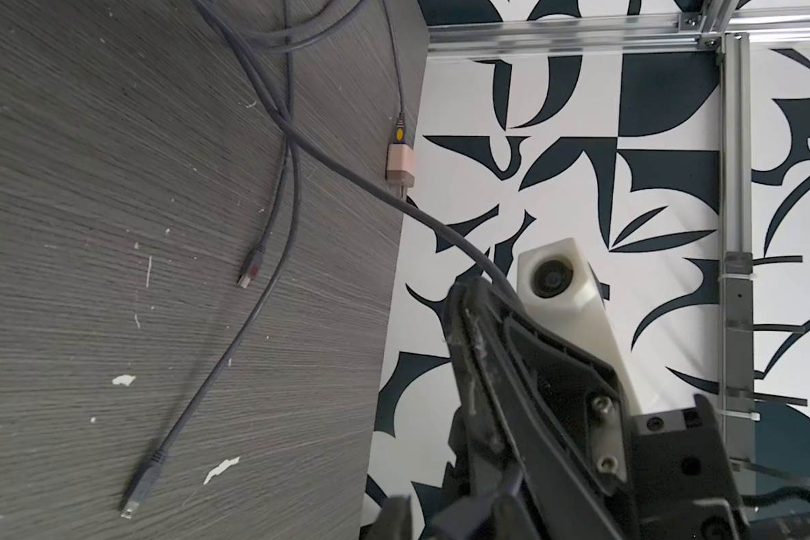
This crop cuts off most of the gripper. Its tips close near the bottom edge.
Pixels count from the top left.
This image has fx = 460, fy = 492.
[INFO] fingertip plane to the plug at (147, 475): 127 mm
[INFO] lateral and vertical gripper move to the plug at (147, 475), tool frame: left: 176 mm / down: 138 mm
